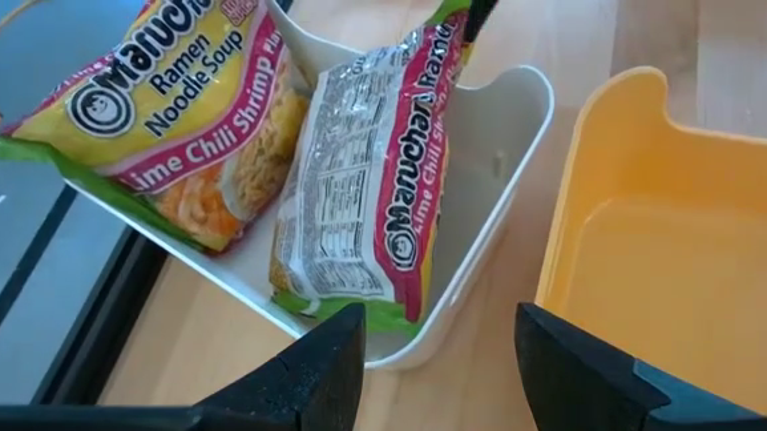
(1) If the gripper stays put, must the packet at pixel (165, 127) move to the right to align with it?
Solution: Yes.
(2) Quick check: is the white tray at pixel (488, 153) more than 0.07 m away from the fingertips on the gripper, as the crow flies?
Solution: Yes.
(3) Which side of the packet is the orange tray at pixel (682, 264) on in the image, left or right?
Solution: right
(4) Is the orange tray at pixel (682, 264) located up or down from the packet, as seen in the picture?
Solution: down
